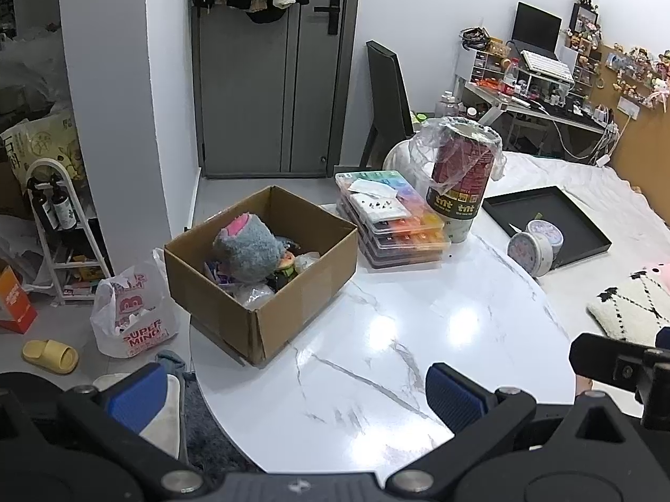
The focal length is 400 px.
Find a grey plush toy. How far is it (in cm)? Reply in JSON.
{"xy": [246, 249], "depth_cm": 45.1}
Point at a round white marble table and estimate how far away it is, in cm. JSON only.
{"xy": [397, 342], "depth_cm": 49.5}
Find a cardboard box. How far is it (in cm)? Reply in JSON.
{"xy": [302, 284], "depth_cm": 44.2}
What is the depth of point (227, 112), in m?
1.927
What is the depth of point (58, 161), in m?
1.015
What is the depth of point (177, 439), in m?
1.040
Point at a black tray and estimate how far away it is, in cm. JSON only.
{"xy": [576, 217], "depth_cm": 122.3}
